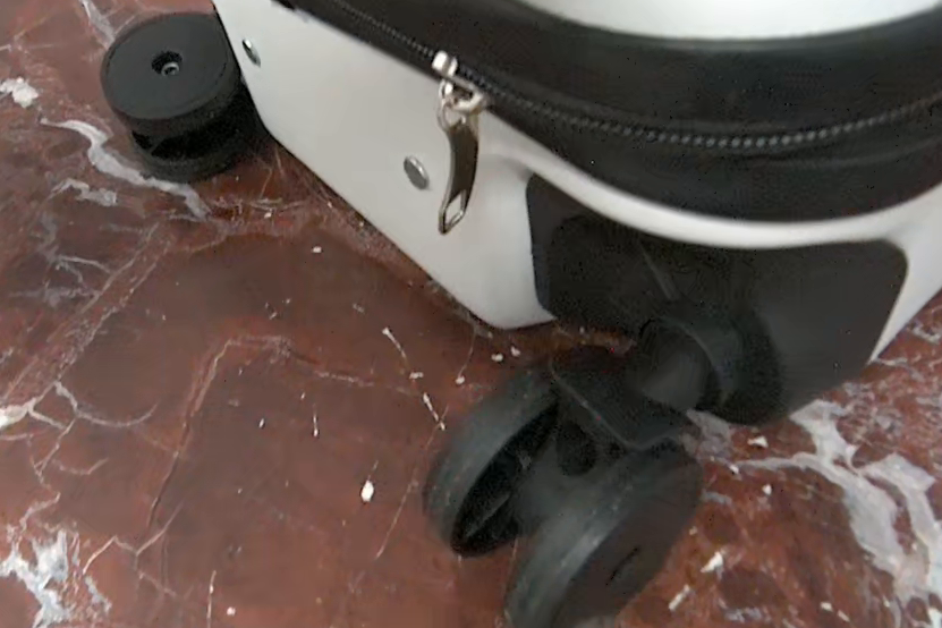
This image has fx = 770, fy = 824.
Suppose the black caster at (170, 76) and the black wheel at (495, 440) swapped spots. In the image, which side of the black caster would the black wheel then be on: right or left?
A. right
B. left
B
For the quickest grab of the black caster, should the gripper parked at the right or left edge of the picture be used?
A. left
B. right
A
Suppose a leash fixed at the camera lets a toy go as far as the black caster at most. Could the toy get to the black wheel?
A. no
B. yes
B
